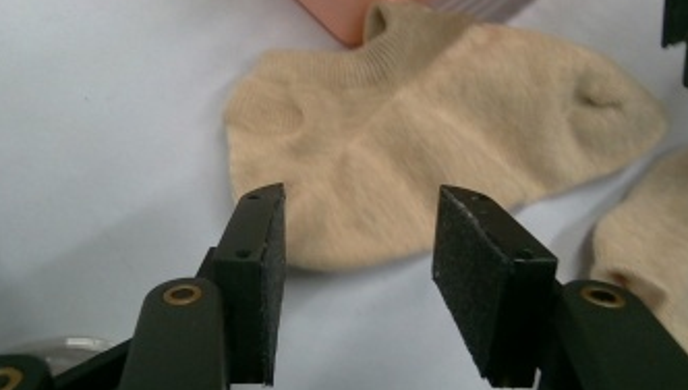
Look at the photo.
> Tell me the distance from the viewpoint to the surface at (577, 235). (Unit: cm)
~16.9 cm
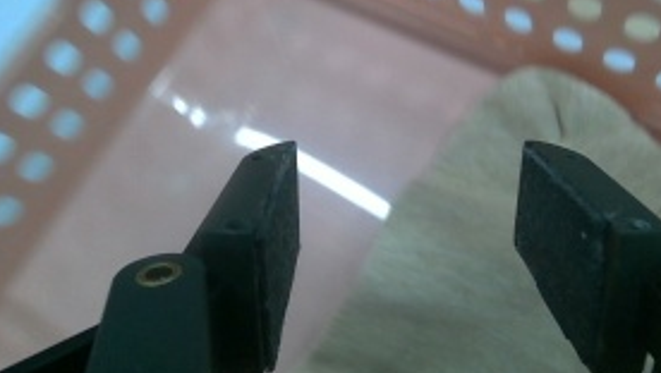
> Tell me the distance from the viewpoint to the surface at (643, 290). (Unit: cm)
~6.8 cm
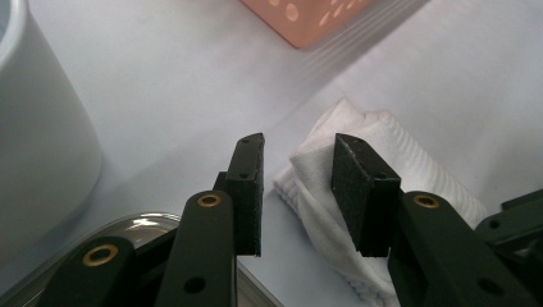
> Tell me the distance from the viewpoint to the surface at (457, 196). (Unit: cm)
~10.9 cm
